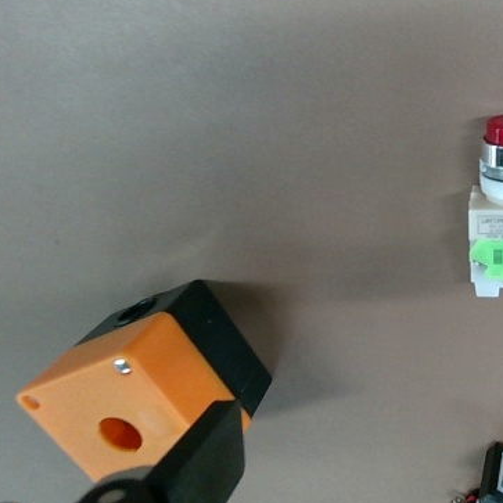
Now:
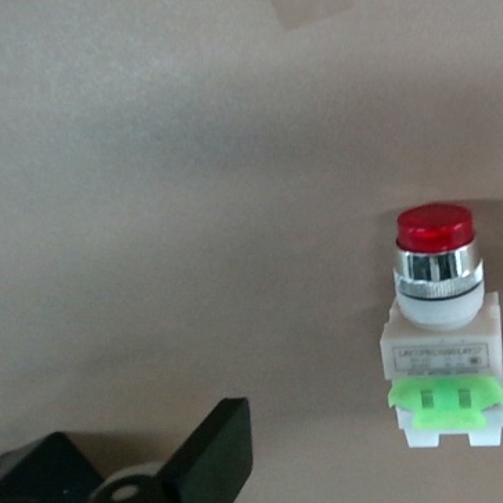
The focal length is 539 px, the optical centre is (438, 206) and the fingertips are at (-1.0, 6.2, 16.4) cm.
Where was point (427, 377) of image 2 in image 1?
[500, 240]
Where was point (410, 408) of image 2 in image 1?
[485, 262]
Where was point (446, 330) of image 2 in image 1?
out of view
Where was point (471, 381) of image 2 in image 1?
out of view
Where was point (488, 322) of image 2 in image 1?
out of view
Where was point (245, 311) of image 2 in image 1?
[356, 190]
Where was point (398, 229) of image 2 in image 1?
[486, 129]
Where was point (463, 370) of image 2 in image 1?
out of view
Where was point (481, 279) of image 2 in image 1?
out of view
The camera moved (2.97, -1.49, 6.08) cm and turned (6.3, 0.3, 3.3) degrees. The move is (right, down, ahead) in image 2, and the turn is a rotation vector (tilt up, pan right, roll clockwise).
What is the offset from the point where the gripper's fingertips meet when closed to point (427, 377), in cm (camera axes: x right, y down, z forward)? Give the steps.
Match in image 1: (500, 240)
Lens distortion: small
Corrected for the turn = (500, 240) rotated by (-6.3, -0.3, -3.3) degrees = (502, 296)
Disparity in y = 296 - 377 = -81 px
Pixels from centre = 296 - 206 = 90 px
Depth = (focal length * move down - pixels from centre * move ahead) / disparity = (539 * (-1.49) - 90 * 6.08) / (-81) = (-803.11 - 547.2) / (-81) = -1350.31 / (-81) = 16.7 cm
Right of the camera = (x - centre x) * depth / focal length = (427 - 438) * 16.7 / 539 = -0.3 cm
Down from the camera = (y - centre y) * depth / focal length = (377 - 206) * 16.7 / 539 = 5.3 cm
Offset = (right, down, depth) - fingertips = (-0.3, 5.3, 16.7) - (-1.0, 6.2, 16.4) = (0.7, -0.9, 0.3) cm
Would closing now pinch that exact spot? yes
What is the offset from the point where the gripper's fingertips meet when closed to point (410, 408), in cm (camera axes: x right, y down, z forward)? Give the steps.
Match in image 1: (485, 262)
Lens distortion: small
Corrected for the turn = (485, 262) rotated by (-6.3, -0.3, -3.3) degrees = (488, 320)
Disparity in y = 320 - 408 = -88 px
Pixels from centre = 320 - 206 = 114 px
Depth = (focal length * move down - pixels from centre * move ahead) / disparity = (539 * (-1.49) - 114 * 6.08) / (-88) = (-803.11 - 693.12) / (-88) = -1496.23 / (-88) = 17.0 cm
Right of the camera = (x - centre x) * depth / focal length = (410 - 438) * 17.0 / 539 = -0.9 cm
Down from the camera = (y - centre y) * depth / focal length = (408 - 206) * 17.0 / 539 = 6.4 cm
Offset = (right, down, depth) - fingertips = (-0.9, 6.4, 17.0) - (-1.0, 6.2, 16.4) = (0.1, 0.2, 0.6) cm
Would closing now pinch that exact spot? maybe
